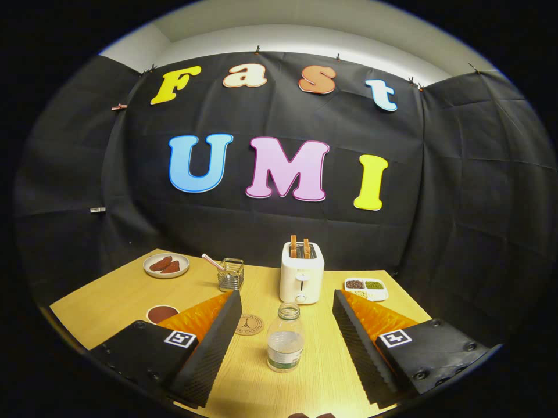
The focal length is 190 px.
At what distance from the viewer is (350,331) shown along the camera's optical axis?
8.2 cm

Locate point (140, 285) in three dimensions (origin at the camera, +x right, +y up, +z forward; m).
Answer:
(-0.499, -0.301, 0.486)

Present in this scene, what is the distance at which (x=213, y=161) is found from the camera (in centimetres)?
80.0

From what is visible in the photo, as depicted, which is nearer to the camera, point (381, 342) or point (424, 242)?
point (381, 342)

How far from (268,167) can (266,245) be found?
0.396 meters

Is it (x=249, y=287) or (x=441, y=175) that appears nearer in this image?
(x=249, y=287)

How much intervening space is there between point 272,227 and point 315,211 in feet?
0.677

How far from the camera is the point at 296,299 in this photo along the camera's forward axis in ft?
1.627

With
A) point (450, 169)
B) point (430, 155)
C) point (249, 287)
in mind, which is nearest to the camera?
point (249, 287)

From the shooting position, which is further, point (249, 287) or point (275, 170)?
point (275, 170)

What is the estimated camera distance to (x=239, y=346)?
11.79 inches

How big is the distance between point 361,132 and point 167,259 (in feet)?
3.623

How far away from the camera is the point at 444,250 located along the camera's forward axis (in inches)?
27.24

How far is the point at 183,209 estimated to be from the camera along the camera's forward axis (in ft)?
2.746

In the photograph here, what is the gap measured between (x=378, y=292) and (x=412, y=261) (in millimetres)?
528

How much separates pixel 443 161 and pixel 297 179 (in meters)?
0.820

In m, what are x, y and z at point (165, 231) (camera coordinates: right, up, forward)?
(-0.599, -0.127, 0.868)

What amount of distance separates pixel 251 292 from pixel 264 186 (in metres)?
0.492

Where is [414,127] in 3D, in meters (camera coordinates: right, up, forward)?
(0.754, 0.548, 0.779)

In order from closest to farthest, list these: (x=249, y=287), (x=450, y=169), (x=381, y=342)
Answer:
(x=381, y=342) → (x=249, y=287) → (x=450, y=169)

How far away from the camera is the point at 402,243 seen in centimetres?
85.2

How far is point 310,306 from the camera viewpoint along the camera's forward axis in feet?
1.628

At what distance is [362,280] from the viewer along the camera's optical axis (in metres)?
0.629
